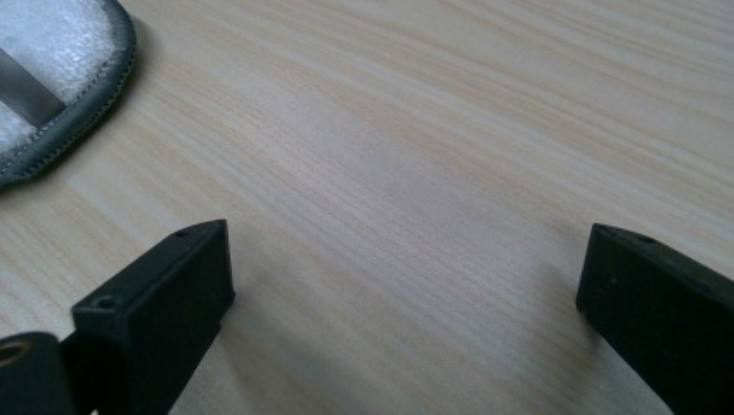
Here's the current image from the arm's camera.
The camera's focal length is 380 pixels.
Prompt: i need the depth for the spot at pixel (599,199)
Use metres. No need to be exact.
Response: Around 0.11 meters.

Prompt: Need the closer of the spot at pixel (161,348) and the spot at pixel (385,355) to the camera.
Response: The spot at pixel (161,348).

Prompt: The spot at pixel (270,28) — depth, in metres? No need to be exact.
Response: Around 0.15 meters.

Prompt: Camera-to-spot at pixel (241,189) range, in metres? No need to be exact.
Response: Around 0.11 meters.

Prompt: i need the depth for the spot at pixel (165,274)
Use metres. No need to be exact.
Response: Around 0.06 meters.

